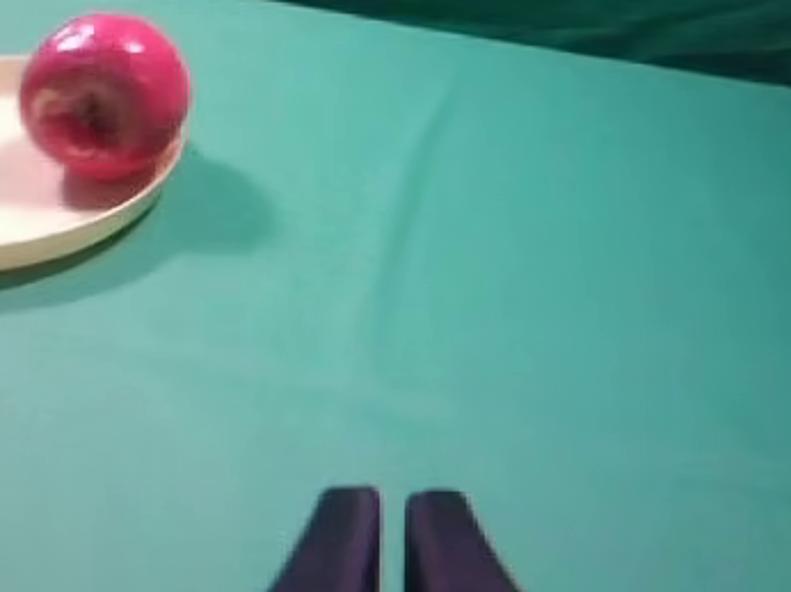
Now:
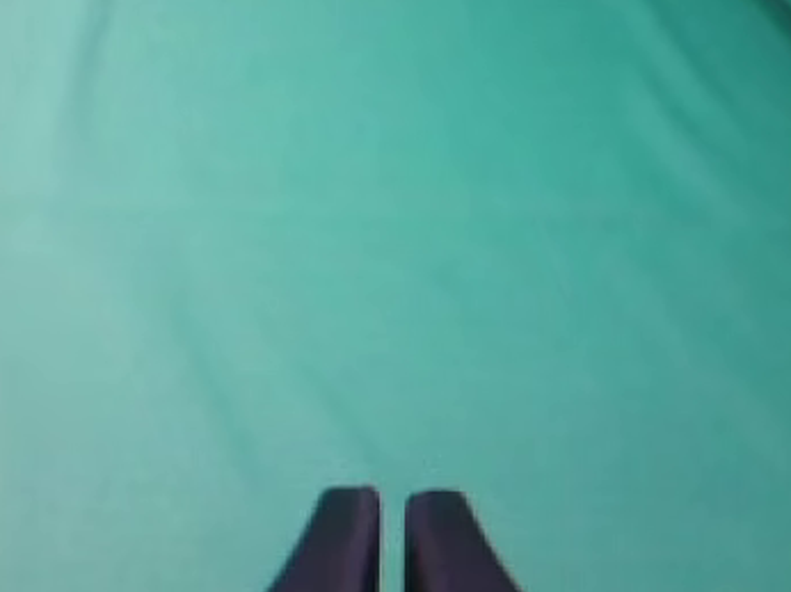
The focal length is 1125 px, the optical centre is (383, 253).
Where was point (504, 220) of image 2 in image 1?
[762, 486]
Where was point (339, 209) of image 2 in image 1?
[606, 446]
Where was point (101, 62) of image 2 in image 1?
[408, 258]
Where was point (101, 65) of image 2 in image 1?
[408, 260]
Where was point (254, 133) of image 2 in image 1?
[536, 352]
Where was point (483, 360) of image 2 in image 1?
out of view
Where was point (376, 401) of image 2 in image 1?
out of view
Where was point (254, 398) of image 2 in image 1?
out of view
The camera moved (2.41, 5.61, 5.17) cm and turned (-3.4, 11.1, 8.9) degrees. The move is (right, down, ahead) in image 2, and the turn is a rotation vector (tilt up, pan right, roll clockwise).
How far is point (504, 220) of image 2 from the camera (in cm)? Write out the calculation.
In image 1: (762, 486)
Lens distortion: small
Corrected for the turn = (762, 486) rotated by (3.4, -11.1, -8.9) degrees = (554, 367)
Disparity in y = 367 - 220 = 147 px
Pixels from centre = 367 - 253 = 114 px
Depth = (focal length * move down - pixels from centre * move ahead) / disparity = (1125 * 5.61 - 114 * 5.17) / 147 = (6311.25 - 589.38) / 147 = 5721.87 / 147 = 38.9 cm
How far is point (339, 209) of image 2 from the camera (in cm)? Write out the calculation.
In image 1: (606, 446)
Lens distortion: small
Corrected for the turn = (606, 446) rotated by (3.4, -11.1, -8.9) degrees = (406, 356)
Disparity in y = 356 - 209 = 147 px
Pixels from centre = 356 - 253 = 103 px
Depth = (focal length * move down - pixels from centre * move ahead) / disparity = (1125 * 5.61 - 103 * 5.17) / 147 = (6311.25 - 532.51) / 147 = 5778.74 / 147 = 39.3 cm
